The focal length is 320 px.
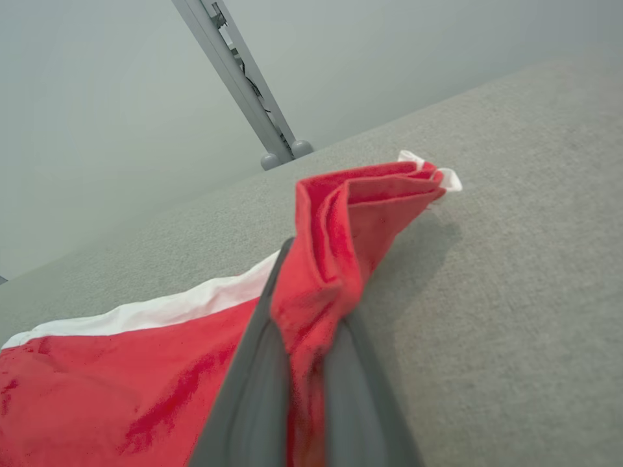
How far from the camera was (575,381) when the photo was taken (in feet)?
0.385

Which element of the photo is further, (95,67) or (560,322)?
(95,67)

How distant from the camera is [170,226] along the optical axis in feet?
1.116

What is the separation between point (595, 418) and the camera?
10.8 cm

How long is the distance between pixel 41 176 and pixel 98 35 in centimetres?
36.3

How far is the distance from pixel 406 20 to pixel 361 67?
0.296 ft

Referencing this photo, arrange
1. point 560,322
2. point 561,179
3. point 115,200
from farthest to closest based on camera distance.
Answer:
point 115,200 > point 561,179 > point 560,322

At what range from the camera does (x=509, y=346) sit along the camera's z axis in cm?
13.4

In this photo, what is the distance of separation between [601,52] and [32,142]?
2.849ft

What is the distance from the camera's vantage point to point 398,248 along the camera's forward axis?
188 mm

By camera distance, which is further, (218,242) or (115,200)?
(115,200)

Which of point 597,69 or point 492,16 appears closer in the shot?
point 597,69

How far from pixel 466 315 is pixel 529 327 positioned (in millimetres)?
25

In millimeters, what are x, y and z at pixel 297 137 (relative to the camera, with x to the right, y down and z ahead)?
(-28, -184, 604)

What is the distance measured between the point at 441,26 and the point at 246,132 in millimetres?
365

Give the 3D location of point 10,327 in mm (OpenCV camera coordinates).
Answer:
(-339, 106, 340)

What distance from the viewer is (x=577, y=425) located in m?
0.109

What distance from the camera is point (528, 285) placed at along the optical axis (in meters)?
0.147

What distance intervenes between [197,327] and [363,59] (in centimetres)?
48.5

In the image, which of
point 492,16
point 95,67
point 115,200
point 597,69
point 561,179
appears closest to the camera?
point 561,179

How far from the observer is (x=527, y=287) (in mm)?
146

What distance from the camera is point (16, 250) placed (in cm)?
83.4

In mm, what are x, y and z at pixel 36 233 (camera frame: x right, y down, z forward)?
(-706, 1, 786)
